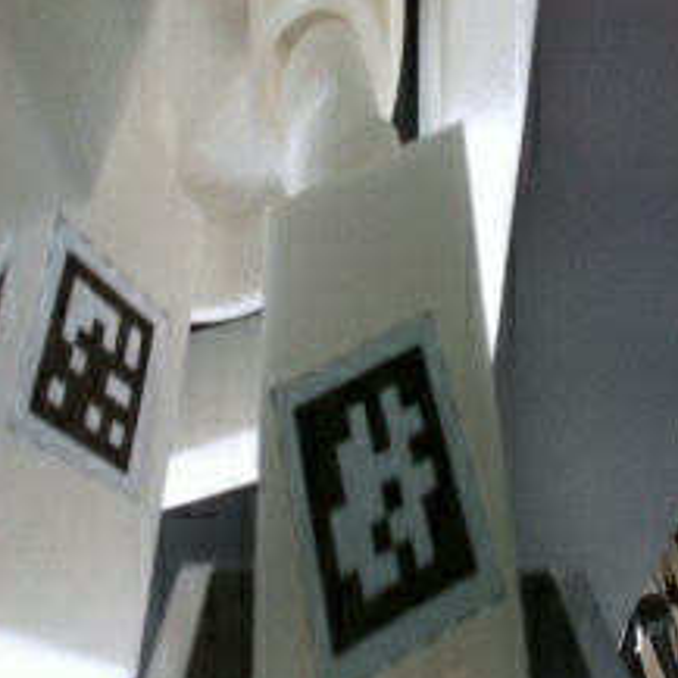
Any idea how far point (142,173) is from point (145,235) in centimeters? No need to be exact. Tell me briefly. I'd say 1 cm.
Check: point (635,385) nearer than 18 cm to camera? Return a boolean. false
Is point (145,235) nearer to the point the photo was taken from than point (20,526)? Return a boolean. false
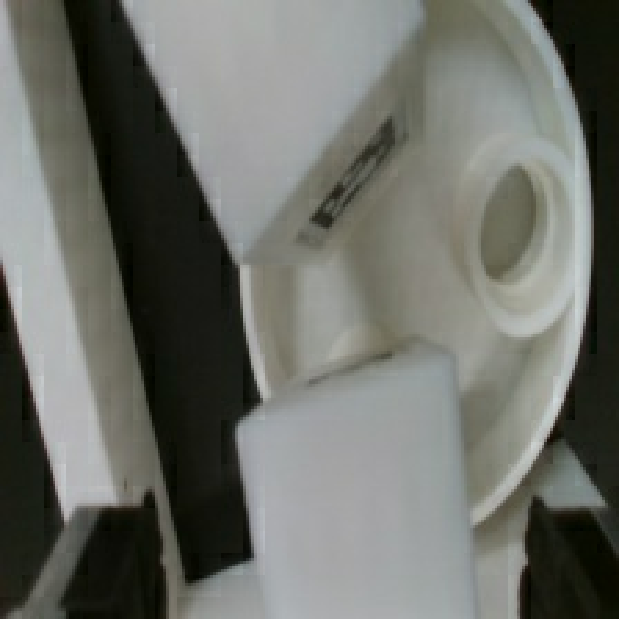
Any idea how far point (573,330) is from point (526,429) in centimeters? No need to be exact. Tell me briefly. I'd say 2 cm.
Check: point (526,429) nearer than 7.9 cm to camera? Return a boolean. false
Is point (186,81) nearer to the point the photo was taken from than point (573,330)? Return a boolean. true
